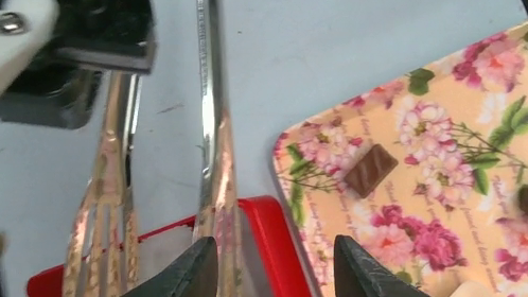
**Question:** The tray seen at (x=463, y=104) would fall on which page of a book spread, left or right, if the image is printed mirrored?
a) right
b) left
**Answer:** b

**Question:** To centre the brown bar in the photo, should the camera be panned right or left?
a) left
b) right
**Answer:** b

**Question:** To tap the brown bar on the edge nearest to the gripper, which edge should the gripper aim for, left or right as seen by the camera?
a) left
b) right
**Answer:** a

